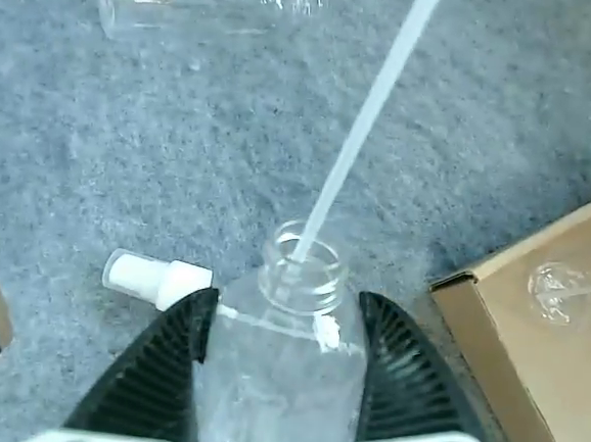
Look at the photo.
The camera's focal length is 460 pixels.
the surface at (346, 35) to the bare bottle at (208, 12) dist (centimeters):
7.7
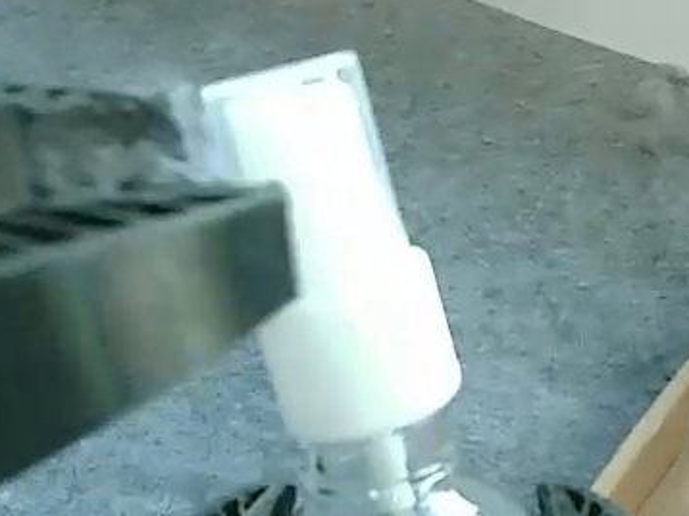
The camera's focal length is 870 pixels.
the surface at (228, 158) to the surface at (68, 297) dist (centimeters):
3.3
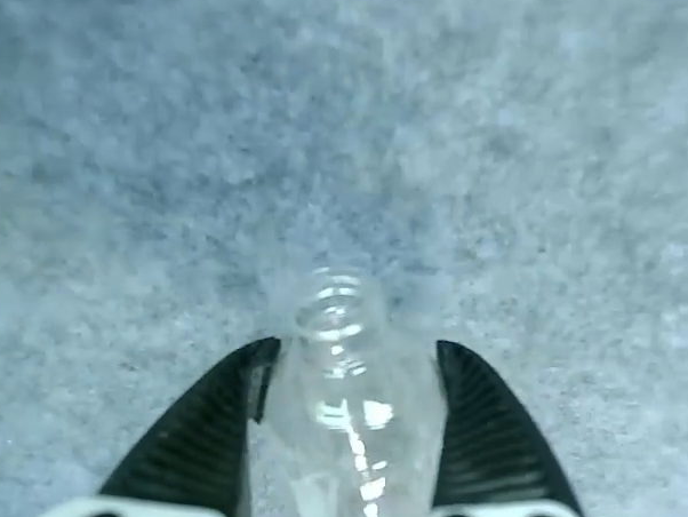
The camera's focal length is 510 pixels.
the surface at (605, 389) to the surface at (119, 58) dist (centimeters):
14.6
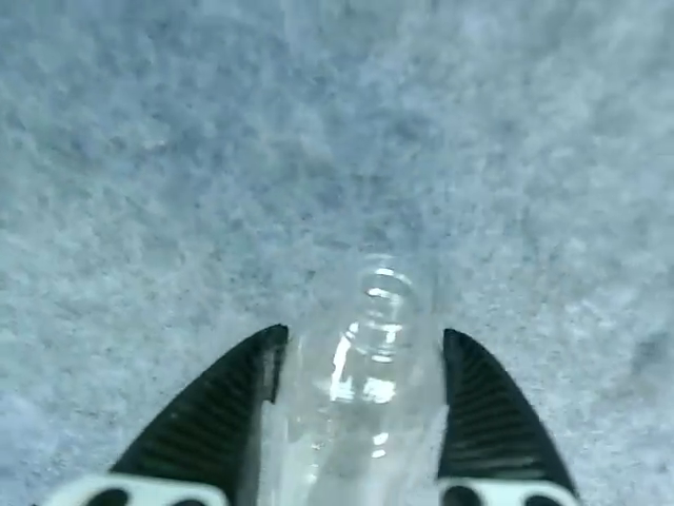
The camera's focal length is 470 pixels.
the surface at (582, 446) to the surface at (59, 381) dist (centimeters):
17.5
